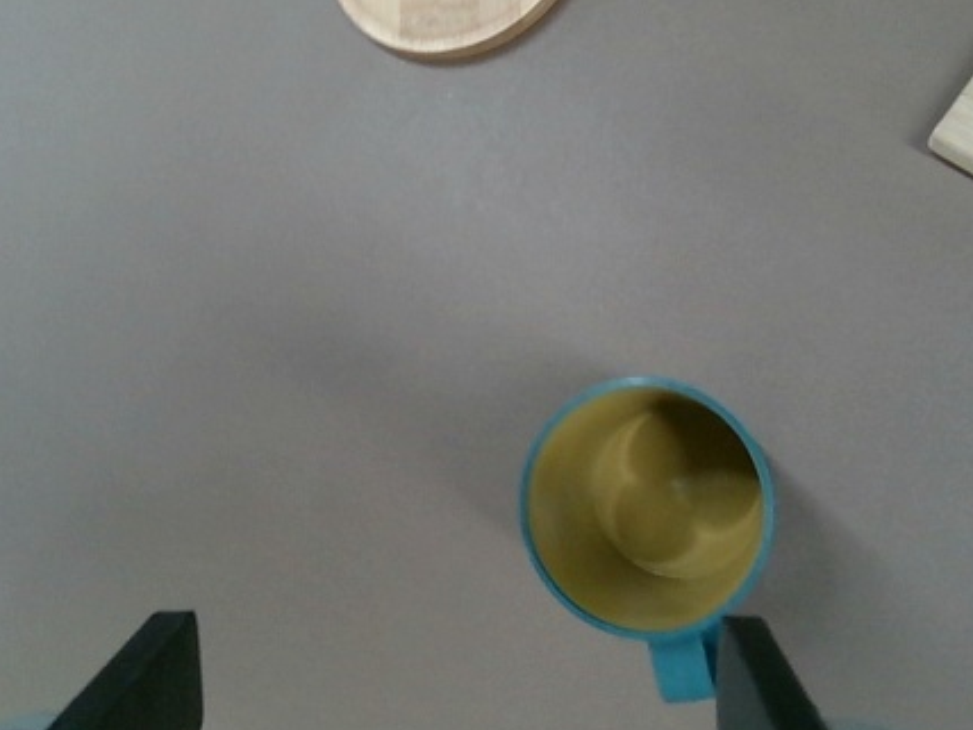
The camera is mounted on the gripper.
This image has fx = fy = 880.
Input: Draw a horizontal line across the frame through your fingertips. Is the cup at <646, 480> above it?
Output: Yep.
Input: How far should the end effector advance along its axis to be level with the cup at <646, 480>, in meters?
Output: 0.21 m.
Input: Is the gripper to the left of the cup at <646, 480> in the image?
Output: Yep.
